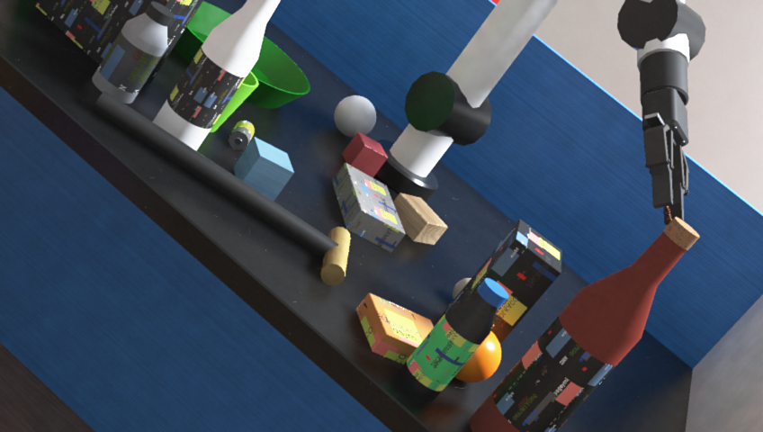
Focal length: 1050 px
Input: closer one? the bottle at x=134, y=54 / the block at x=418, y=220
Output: The bottle.
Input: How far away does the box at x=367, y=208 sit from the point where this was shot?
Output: 1.35 m.
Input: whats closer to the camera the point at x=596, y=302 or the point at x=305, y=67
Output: The point at x=596, y=302.
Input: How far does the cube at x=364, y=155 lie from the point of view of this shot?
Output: 1.55 m.
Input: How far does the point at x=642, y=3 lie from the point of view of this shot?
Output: 1.49 m.
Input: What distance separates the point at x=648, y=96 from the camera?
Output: 1.43 m.
